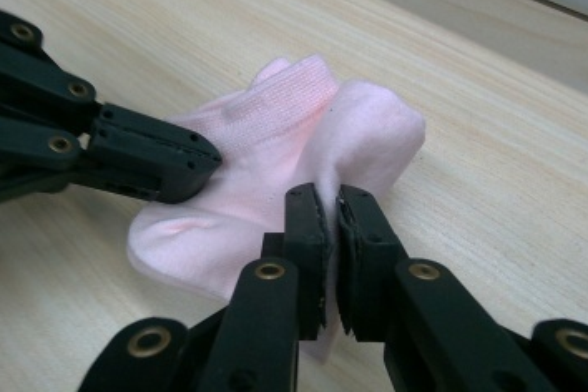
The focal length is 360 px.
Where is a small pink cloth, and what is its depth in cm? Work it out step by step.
Position in the image: (188, 245)
Edge pixels: (130, 253), (383, 88)
Size in pixels = √((383 − 130)² + (253 − 88)²) = 302 px
True size ≈ 8.0 cm
Distance from the camera = focal length × true size / size in pixels = 360 × 8.0 / 302 = 9.5 cm
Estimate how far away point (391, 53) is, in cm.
16.9
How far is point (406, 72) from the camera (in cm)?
16.5
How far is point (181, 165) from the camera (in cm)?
11.5
